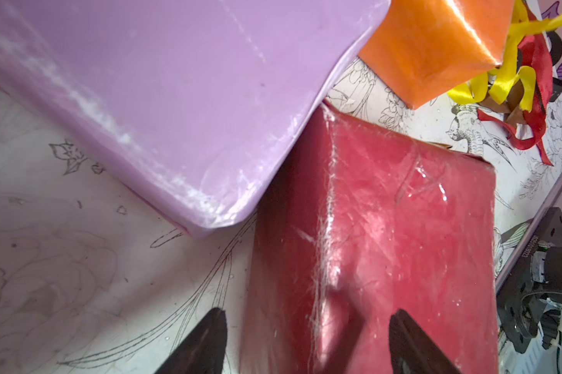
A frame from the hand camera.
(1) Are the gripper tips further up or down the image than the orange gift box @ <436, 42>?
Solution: down
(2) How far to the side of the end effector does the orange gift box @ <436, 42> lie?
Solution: 8.5 cm right
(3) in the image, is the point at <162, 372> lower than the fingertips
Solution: yes
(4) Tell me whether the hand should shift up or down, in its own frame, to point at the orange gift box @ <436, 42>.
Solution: up
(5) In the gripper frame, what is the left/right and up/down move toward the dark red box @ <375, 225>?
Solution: 2.8 cm right, 2.1 cm up
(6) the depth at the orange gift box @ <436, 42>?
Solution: 17.3 cm
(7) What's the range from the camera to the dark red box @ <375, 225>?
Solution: 11.0 cm
